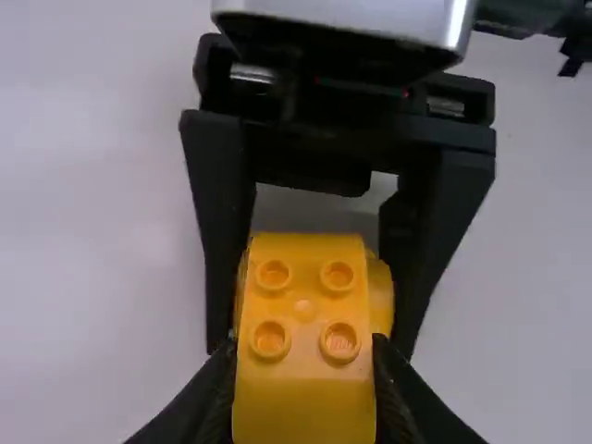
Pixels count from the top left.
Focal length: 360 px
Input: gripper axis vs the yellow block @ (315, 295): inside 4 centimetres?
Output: Yes.
